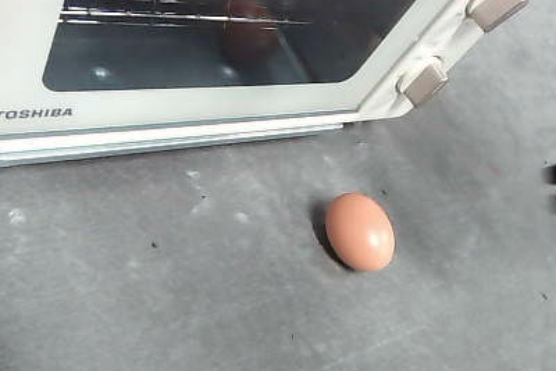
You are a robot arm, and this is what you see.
Width across the egg at column 359, row 224, please. Give it in centimeters. -> approximately 5 centimetres
